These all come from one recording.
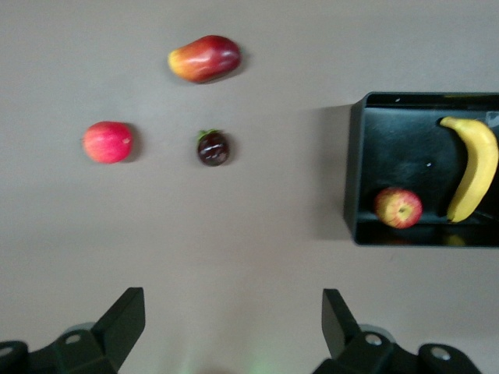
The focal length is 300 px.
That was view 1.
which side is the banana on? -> Right.
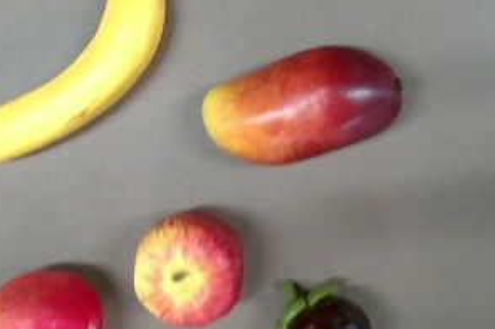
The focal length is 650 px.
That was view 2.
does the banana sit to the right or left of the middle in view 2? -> Left.
